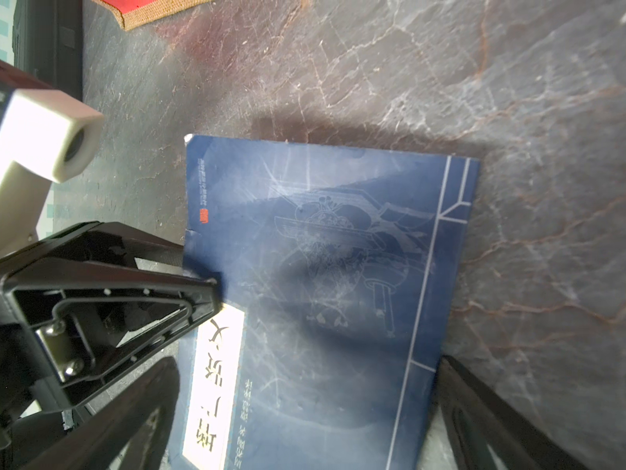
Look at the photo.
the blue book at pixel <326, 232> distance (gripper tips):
5.2 centimeters
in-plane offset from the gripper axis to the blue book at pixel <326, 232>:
right by 0.7 centimeters, up by 3.6 centimeters
